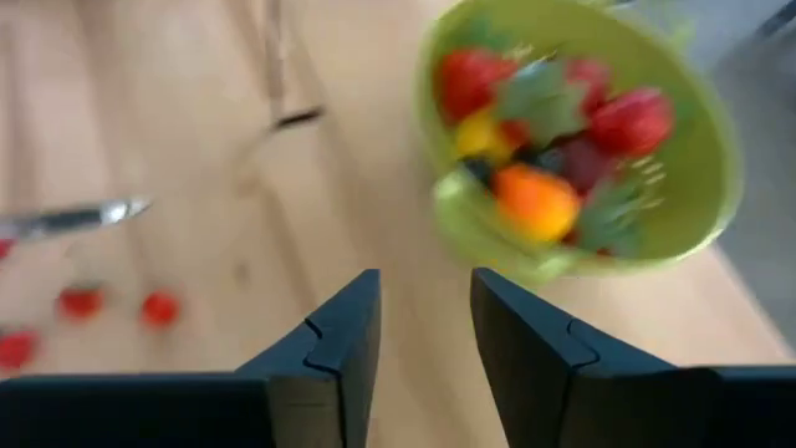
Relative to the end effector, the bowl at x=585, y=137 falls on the right.
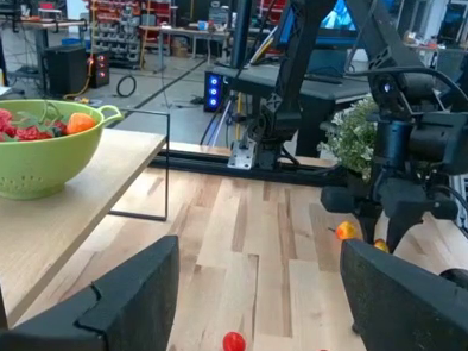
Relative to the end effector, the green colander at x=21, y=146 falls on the left.
